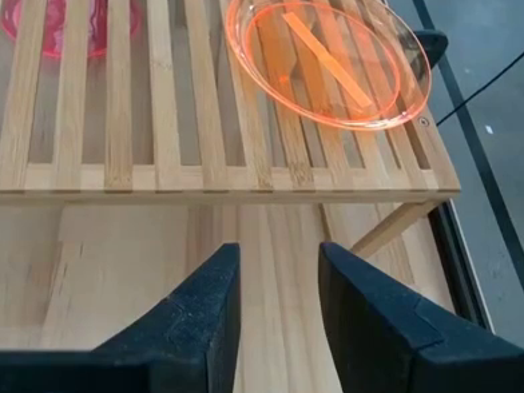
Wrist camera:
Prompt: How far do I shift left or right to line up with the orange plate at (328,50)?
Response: right 5.4 cm

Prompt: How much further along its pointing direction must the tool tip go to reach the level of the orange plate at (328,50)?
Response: 24.2 cm

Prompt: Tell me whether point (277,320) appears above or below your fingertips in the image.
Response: below

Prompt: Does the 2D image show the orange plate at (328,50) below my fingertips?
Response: no

